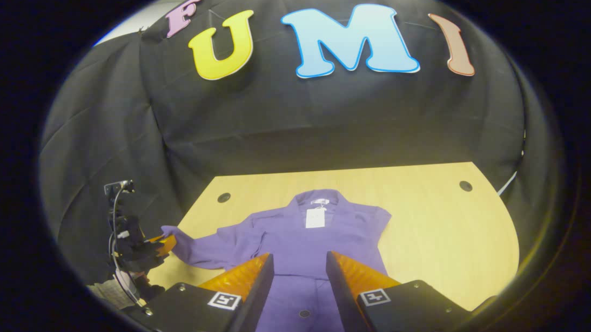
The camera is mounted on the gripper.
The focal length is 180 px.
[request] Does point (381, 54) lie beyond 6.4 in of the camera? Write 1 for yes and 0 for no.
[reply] 1
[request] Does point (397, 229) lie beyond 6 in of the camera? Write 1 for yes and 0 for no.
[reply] 1
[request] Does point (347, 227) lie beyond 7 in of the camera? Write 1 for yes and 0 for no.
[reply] 1
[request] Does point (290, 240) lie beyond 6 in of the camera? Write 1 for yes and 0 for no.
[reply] 1
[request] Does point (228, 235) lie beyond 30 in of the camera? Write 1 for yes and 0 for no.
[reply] 0
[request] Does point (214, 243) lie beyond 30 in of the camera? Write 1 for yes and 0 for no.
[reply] 0
